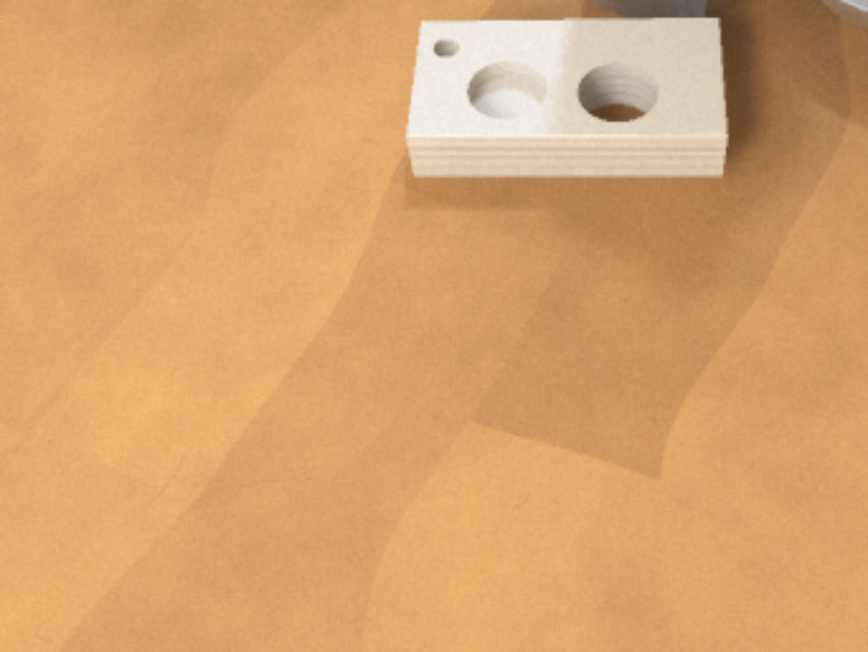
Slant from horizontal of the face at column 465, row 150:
90 degrees
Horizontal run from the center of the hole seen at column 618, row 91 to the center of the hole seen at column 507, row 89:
34 mm
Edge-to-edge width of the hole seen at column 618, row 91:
25 mm
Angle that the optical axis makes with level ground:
58 degrees
